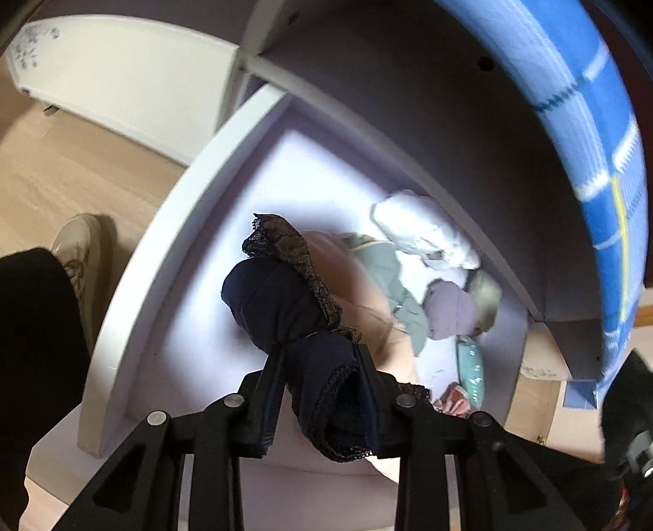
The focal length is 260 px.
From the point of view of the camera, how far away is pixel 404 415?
6.7 cm

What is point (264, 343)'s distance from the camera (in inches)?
4.74

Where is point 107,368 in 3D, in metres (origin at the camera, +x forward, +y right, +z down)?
(0.088, -0.110, 0.050)

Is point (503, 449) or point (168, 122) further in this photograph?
point (168, 122)

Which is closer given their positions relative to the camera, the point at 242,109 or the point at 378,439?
the point at 378,439

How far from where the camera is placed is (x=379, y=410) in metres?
0.071

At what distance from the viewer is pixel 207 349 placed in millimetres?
179

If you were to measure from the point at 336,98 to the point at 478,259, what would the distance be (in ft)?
0.797

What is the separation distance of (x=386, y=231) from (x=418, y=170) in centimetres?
8.8

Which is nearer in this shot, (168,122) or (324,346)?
(324,346)

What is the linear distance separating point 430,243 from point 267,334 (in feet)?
0.629

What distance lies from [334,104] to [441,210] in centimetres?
15.4

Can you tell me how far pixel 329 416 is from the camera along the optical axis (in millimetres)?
88

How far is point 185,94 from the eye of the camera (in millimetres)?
157

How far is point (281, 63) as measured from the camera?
0.134 meters

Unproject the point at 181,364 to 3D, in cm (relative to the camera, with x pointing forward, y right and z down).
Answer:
(16.7, -11.1, 7.5)

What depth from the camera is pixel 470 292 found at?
0.319 m

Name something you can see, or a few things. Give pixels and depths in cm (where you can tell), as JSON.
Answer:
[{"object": "grey-green cloth", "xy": [383, 275]}, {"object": "white crumpled cloth", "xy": [426, 237], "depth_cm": 24.3}, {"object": "white open drawer", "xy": [164, 223], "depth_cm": 11.4}, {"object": "pale purple sock", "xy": [451, 308], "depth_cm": 26.9}]
